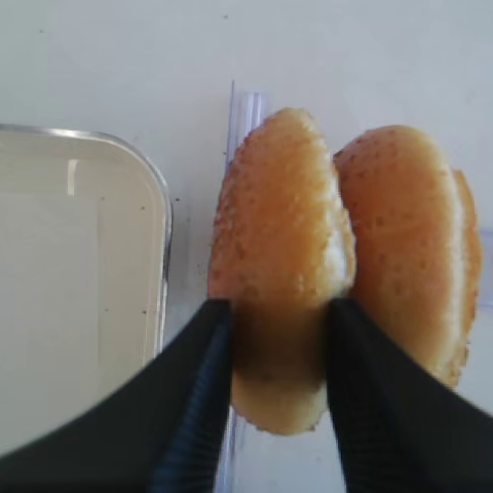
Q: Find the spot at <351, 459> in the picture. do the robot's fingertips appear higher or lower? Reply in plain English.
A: The robot's fingertips are higher in the picture.
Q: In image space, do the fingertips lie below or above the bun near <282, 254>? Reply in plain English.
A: In the image, the fingertips are below the bun near <282, 254>.
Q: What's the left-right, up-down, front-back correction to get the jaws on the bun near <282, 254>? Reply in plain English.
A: Head 0.1 cm to the right, 2.4 cm up and 0.5 cm back.
